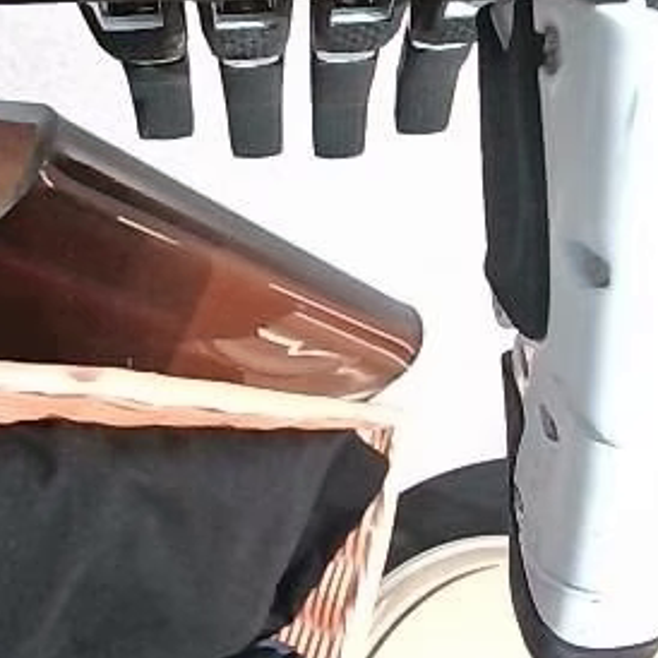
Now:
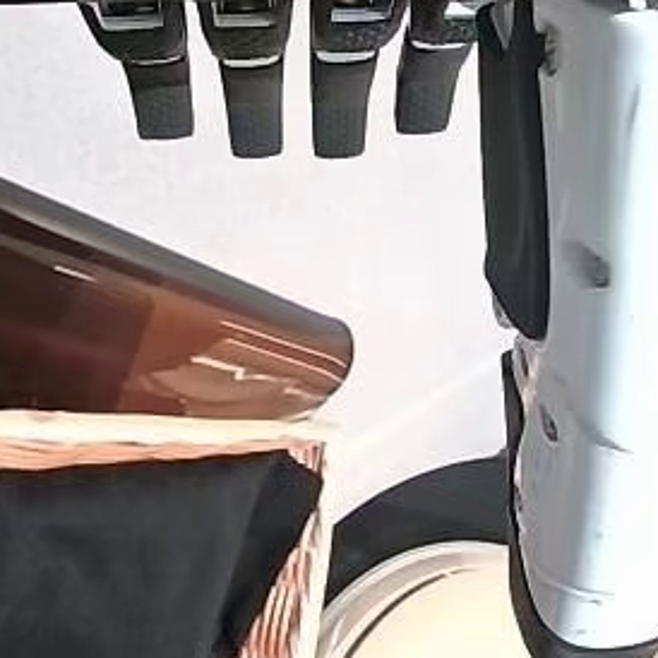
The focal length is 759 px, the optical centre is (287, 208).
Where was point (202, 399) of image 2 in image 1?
[260, 371]
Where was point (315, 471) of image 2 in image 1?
[382, 453]
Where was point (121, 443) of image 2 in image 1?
[202, 408]
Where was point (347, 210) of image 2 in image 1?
[407, 192]
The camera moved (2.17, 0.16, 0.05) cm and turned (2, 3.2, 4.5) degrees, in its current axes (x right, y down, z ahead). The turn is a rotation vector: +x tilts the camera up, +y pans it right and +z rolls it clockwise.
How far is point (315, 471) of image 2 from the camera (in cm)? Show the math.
In image 1: (382, 453)
Lens distortion: small
With the camera's turn undone = (382, 453) rotated by (-2, -3.2, -4.5) degrees = (360, 474)
Disparity in x = 360 − 315 = 45 px
Pixels from centre = 360 − 287 = 73 px
Depth = (focal length × move right − pixels from centre × move ahead) / disparity = (759 × 2.17 − 73 × 0.05) / 45 = (1647.03 − 3.65) / 45 = 1643.38 / 45 = 36.5 cm
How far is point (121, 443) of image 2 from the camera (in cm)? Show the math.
In image 1: (202, 408)
Lens distortion: small
With the camera's turn undone = (202, 408) rotated by (-2, -3.2, -4.5) degrees = (175, 446)
Disparity in x = 175 − 121 = 54 px
Pixels from centre = 175 − 287 = -112 px
Depth = (focal length × move right − pixels from centre × move ahead) / disparity = (759 × 2.17 − (-112) × 0.05) / 54 = (1647.03 − (-5.6)) / 54 = 1652.63 / 54 = 30.6 cm
